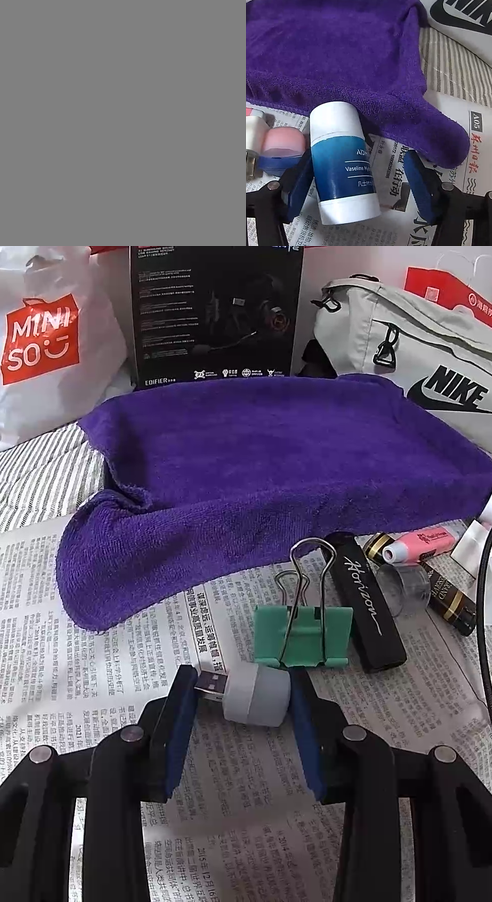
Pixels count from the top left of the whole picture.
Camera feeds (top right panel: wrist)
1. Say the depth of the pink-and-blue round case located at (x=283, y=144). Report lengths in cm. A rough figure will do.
approx. 11 cm
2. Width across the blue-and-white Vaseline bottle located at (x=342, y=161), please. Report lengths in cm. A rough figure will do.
approx. 3 cm
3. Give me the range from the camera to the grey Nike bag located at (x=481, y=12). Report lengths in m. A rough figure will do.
approx. 0.15 m
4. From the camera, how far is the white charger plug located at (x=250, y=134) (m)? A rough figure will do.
approx. 0.10 m
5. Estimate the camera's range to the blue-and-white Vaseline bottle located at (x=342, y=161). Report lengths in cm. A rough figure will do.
approx. 9 cm
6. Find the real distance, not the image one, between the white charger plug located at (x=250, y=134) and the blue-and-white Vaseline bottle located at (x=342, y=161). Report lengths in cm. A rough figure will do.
approx. 7 cm
